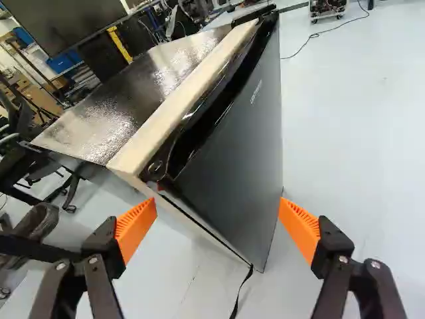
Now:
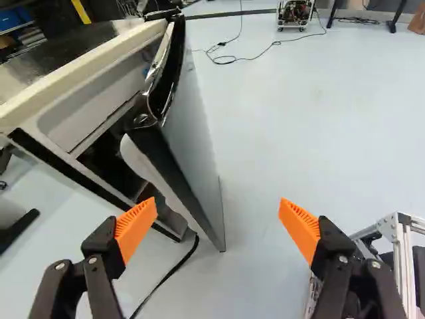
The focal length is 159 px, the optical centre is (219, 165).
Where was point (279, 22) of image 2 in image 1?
[313, 15]
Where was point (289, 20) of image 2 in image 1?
[323, 11]
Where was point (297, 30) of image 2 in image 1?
[334, 19]
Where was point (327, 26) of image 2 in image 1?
[369, 8]
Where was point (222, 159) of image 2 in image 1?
[283, 168]
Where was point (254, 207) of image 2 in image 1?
[338, 224]
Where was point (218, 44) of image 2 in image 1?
hidden
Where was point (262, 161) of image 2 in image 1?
[334, 167]
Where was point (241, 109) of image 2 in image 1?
[292, 111]
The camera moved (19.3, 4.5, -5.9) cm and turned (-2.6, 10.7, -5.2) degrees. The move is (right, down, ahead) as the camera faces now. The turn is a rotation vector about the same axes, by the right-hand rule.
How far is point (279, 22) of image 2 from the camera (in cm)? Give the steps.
Same point in image 1: (313, 15)
Lens distortion: too large to triangulate
Estimated depth ≈ 247.9 cm
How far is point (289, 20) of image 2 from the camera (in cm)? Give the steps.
Same point in image 1: (323, 11)
Lens distortion: too large to triangulate
Estimated depth ≈ 242.6 cm
